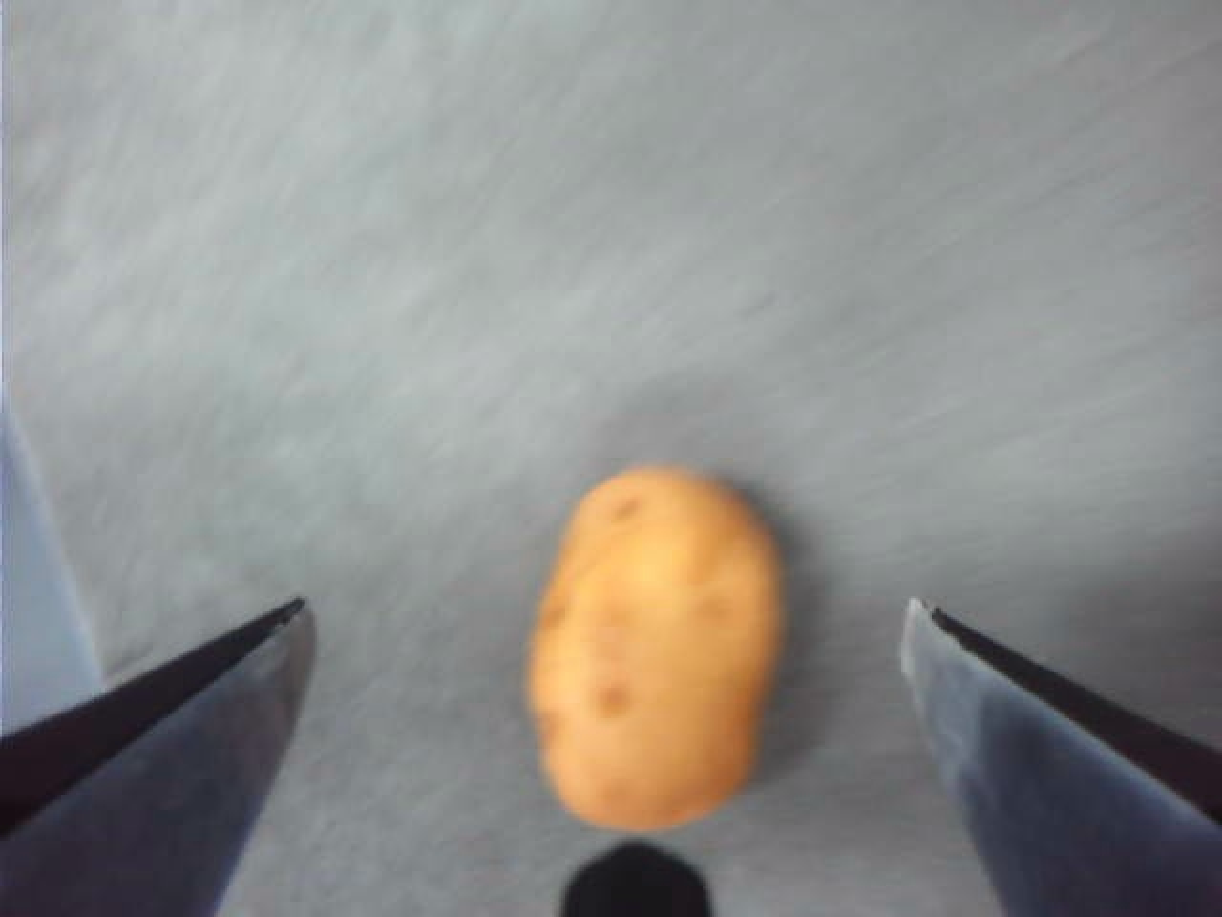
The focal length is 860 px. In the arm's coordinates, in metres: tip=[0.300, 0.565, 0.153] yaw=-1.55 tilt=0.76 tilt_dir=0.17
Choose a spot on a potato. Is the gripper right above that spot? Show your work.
Potato: pixel (659, 648)
Going straight down, the gripper lands at: (663, 680)
Error right in the picture ≈ -0.001 m
Error up in the picture ≈ 0.007 m
Picture right, in the arm's axes = (cos(yaw), sin(yaw)) = (cos(-1.55), sin(-1.55)) = (0.021, -1.000)
Picture up, in the arm's axes = (-sin(yaw), cos(yaw)) = (1.000, 0.021)
Move = error right · picture right + error up · picture up = -0.001 · (0.021, -1.000) + 0.007 · (1.000, 0.021) = (0.007, 0.001) m
Goal = tip + move = (0.300, 0.565) + (0.007, 0.001) = (0.307, 0.566) m
Length of the move = √(0.007² + 0.001²) = 0.007 m
Lined up (within 0.02 m)? 0.007 < 0.02, so yes
